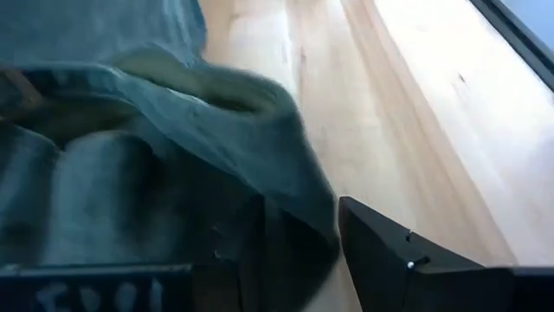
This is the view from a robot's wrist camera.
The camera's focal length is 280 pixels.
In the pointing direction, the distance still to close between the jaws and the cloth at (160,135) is 35 mm.
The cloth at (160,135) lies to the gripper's left.
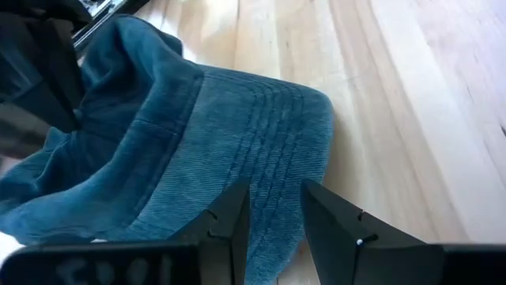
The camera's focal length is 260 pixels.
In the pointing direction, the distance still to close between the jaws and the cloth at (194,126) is 45 mm.
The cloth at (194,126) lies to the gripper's left.
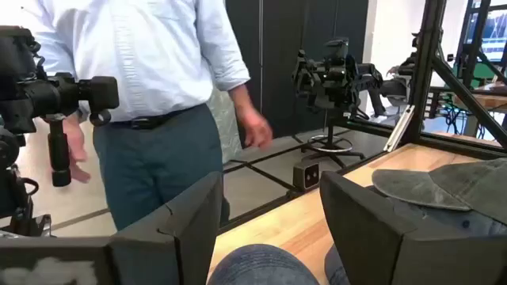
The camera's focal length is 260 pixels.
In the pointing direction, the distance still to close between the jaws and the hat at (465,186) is 170 mm.
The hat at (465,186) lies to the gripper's right.
